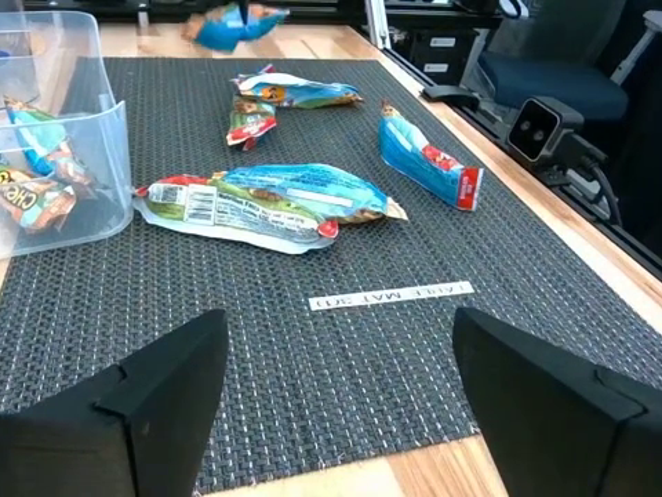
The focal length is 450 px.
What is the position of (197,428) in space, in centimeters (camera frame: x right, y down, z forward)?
(-2.6, 3.5, 8.4)

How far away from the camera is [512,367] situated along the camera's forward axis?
0.273 feet

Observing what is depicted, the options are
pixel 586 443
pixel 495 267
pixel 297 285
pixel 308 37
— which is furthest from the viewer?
pixel 308 37

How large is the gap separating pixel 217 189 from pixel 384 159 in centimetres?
16.6

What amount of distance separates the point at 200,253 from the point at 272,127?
0.587ft

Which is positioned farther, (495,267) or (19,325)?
(495,267)

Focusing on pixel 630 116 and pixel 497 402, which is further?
pixel 630 116

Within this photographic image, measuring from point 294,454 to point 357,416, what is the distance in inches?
1.36

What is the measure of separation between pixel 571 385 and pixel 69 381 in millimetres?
204

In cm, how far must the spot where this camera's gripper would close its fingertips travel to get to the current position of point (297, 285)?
15.3

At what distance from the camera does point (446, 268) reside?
29.3cm

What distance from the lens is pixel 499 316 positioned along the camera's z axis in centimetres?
26.6

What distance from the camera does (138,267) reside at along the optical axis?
25.4 cm

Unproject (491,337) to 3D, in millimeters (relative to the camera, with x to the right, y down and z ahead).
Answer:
(32, 18, 90)

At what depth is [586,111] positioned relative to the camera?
1807 mm

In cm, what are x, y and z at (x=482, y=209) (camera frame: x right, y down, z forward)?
(11.6, -3.0, 35.3)

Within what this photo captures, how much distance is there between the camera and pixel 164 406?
68 mm

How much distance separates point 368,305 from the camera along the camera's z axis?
0.844ft

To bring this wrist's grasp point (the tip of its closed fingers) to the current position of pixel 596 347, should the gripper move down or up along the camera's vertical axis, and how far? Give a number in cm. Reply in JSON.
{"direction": "down", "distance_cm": 3.6}

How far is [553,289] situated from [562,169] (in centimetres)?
15.3

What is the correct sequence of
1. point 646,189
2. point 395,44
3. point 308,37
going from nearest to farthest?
1. point 308,37
2. point 395,44
3. point 646,189

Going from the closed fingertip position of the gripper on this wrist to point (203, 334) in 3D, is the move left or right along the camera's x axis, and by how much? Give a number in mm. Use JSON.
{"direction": "left", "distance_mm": 29}

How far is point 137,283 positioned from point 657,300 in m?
0.33

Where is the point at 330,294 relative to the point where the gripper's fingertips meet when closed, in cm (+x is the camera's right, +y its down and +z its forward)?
(-0.4, 0.7, 15.0)

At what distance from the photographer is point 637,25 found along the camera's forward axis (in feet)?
6.30

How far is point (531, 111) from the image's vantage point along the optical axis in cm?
39.9

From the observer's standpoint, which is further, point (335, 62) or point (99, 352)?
point (335, 62)
